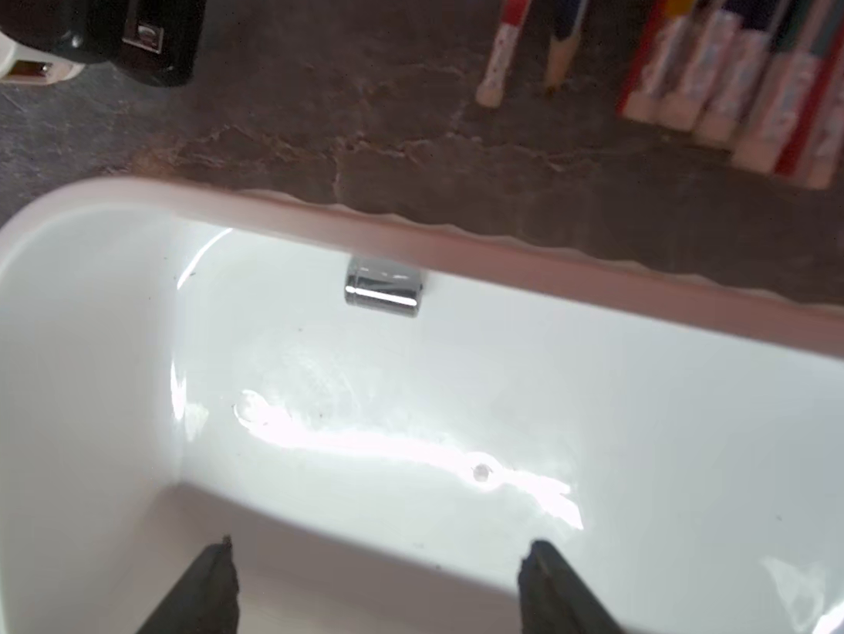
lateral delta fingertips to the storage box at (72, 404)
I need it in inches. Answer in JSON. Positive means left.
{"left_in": 3.5}
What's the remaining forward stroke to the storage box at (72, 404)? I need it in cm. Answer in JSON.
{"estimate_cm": 6.0}
